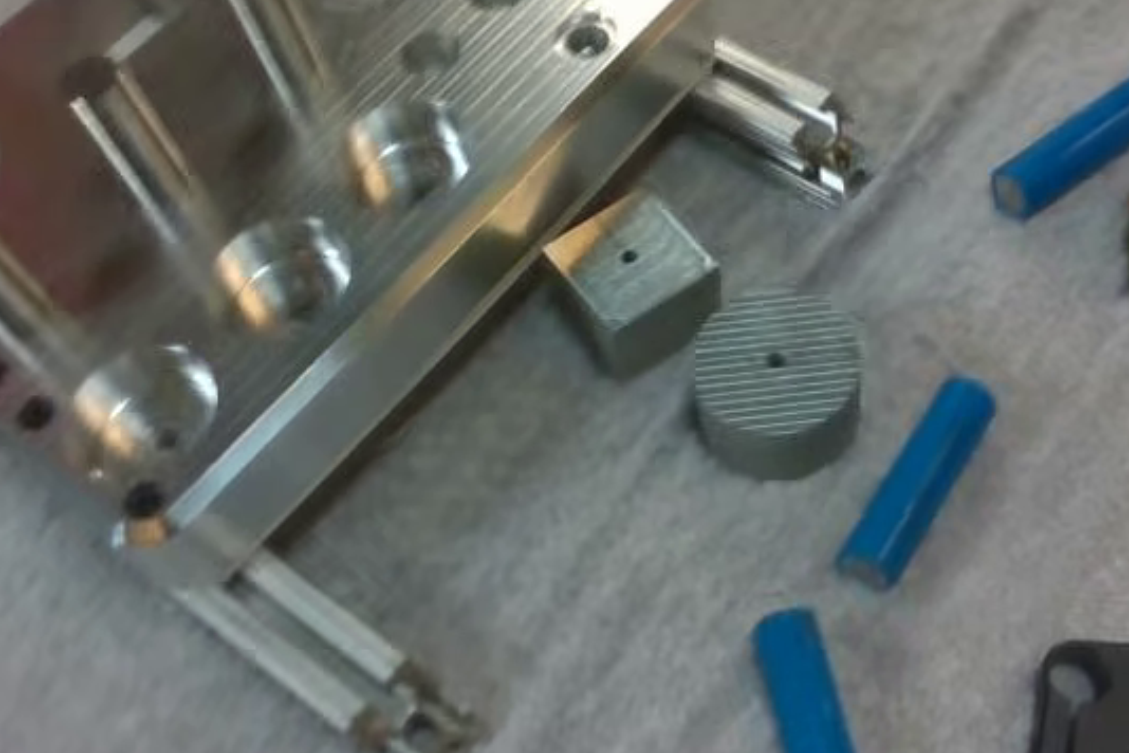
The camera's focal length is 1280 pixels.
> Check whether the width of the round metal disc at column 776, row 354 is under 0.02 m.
No
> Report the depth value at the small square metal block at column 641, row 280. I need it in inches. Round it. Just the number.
15
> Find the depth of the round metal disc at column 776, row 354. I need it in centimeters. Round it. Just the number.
37
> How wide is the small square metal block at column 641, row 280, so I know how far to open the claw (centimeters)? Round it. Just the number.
4
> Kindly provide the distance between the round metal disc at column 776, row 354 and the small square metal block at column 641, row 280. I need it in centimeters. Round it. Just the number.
5
